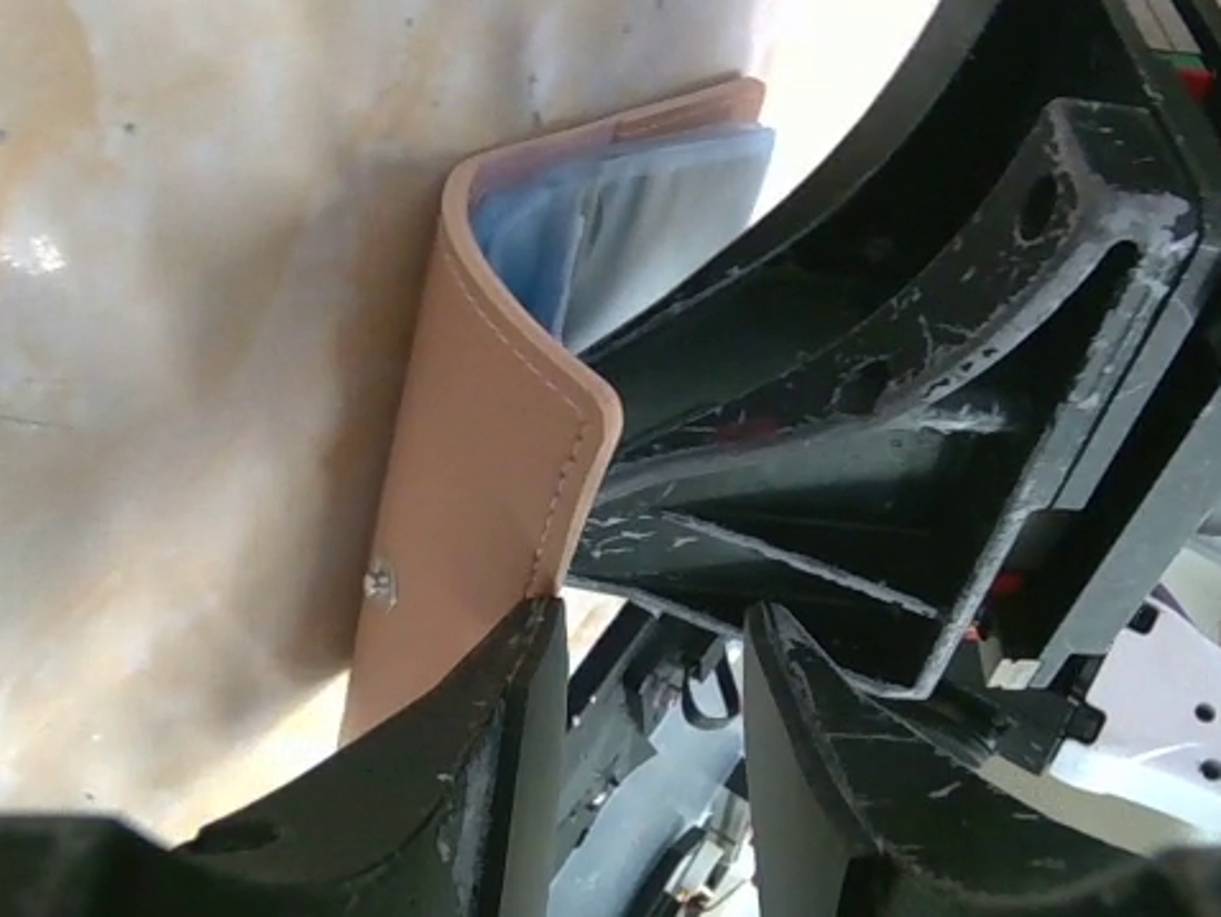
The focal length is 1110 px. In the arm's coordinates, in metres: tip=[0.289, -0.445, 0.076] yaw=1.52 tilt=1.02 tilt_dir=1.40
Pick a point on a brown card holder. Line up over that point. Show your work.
Brown card holder: at (512, 412)
Spot straight below the gripper: (485, 541)
Gap right in the picture ≈ 0.009 m
Gap up in the picture ≈ 0.019 m
Picture right, in the arm's axes = (cos(yaw), sin(yaw)) = (cos(1.52), sin(1.52)) = (0.051, 0.999)
Picture up, in the arm's axes = (-sin(yaw), cos(yaw)) = (-0.999, 0.051)
Move = gap right · picture right + gap up · picture up = 0.009 · (0.051, 0.999) + 0.019 · (-0.999, 0.051) = (-0.019, 0.010) m
Target = tip + move = (0.289, -0.445) + (-0.019, 0.010) = (0.270, -0.435) m
Length of the move = √((-0.019)² + 0.010²) = 0.021 m
Already lined up (within 0.02 m)? 0.021 ≥ 0.02, so no
